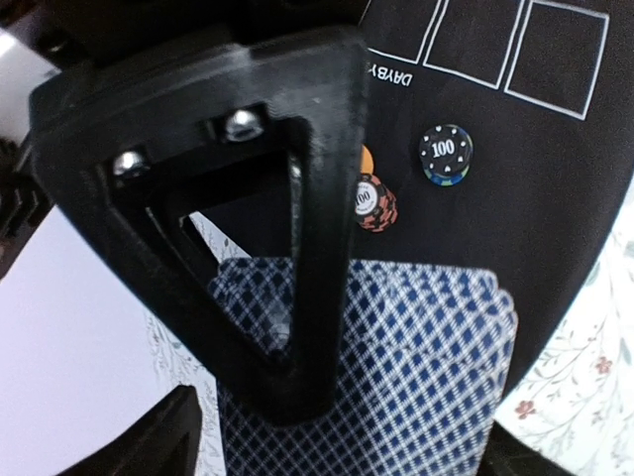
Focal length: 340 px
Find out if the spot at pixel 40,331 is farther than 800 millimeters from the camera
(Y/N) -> N
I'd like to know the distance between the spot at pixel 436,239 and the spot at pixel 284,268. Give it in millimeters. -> 225 millimeters
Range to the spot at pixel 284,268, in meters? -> 0.071 meters
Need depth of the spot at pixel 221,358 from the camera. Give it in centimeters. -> 6.4 centimeters
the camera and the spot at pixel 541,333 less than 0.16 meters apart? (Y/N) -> N
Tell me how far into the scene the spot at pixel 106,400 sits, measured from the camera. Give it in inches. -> 17.5 inches
